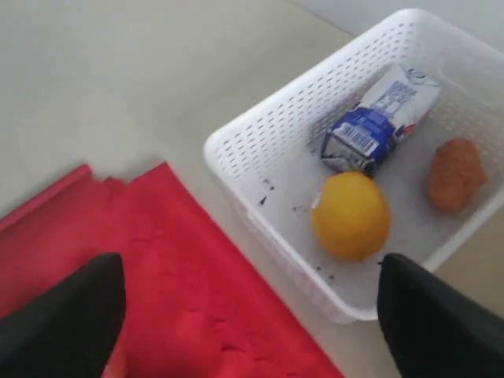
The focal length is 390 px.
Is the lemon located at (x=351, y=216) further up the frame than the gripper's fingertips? Yes.
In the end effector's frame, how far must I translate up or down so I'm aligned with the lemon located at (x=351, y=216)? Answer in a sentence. The gripper's vertical error to the lemon located at (x=351, y=216), expressed in its own frame, is 4.6 cm down.
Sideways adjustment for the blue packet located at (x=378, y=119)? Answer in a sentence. The lateral move that lines the hand up with the blue packet located at (x=378, y=119) is 9.9 cm right.
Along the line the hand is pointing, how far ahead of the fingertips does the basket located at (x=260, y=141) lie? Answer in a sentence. In the gripper's forward direction, the gap from the tips to the basket located at (x=260, y=141) measures 17.5 cm.
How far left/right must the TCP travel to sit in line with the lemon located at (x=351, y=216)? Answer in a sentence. Relative to the jaws, the side-to-side position of the lemon located at (x=351, y=216) is 6.9 cm right.
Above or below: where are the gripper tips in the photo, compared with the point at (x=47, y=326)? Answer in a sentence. In the photo, the gripper tips are above the point at (x=47, y=326).
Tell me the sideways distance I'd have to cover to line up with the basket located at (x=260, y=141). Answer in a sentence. The horizontal offset in the image from the tool tip to the basket located at (x=260, y=141) is 1.0 cm right.
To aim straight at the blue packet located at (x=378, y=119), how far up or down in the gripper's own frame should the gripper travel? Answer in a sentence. Aligning the fingers with the blue packet located at (x=378, y=119), as seen in the wrist camera, takes a vertical move of 0.8 cm up.
